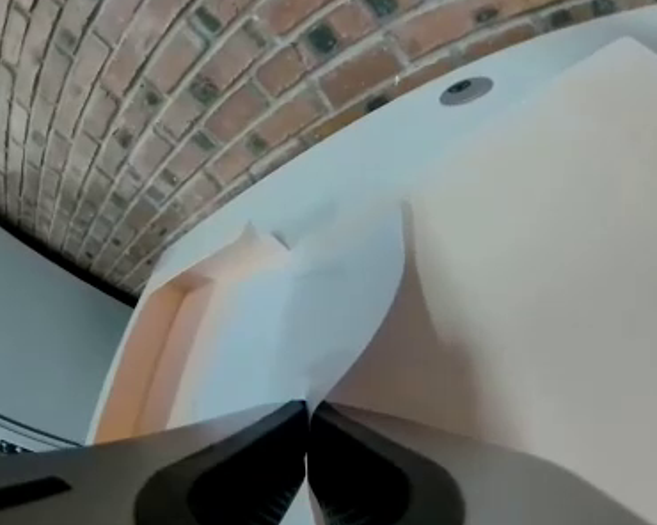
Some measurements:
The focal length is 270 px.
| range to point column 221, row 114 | 0.369 meters |
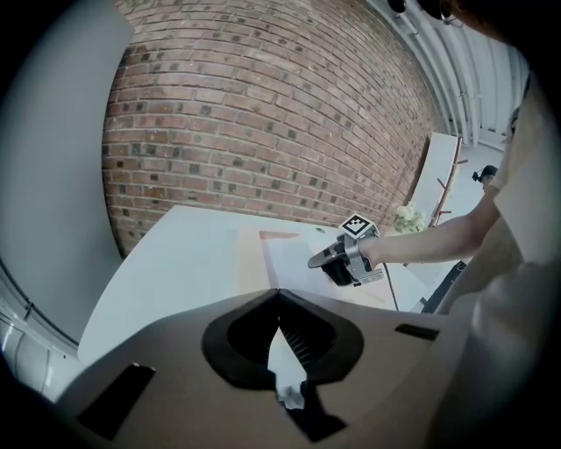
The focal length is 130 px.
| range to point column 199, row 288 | 0.242 meters |
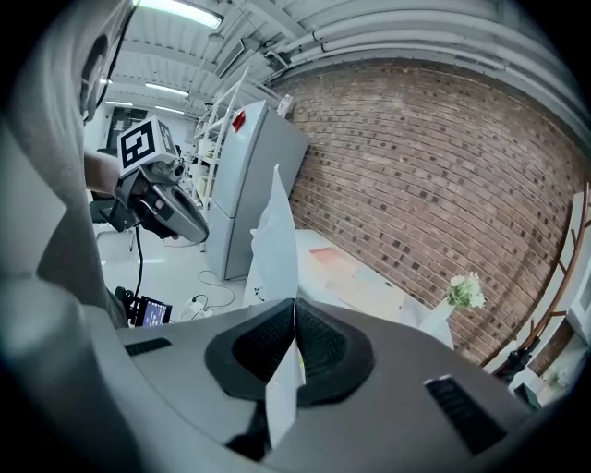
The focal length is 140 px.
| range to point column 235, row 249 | 1.159 meters |
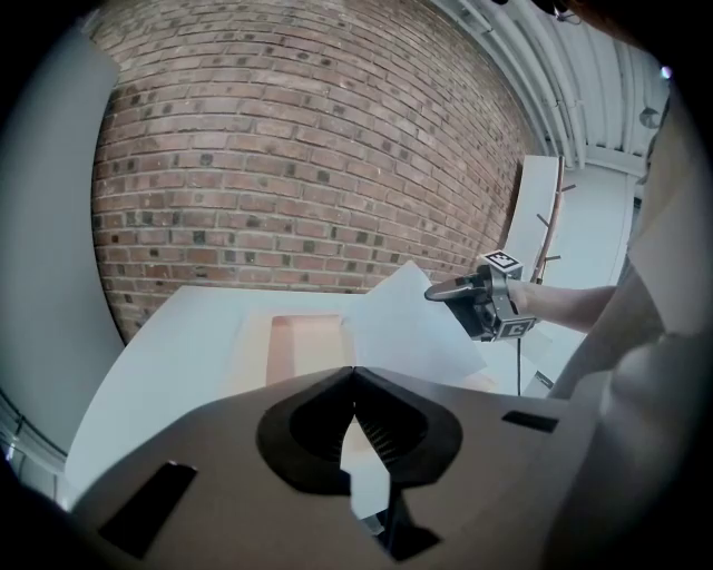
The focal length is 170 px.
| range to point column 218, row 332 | 0.330 meters |
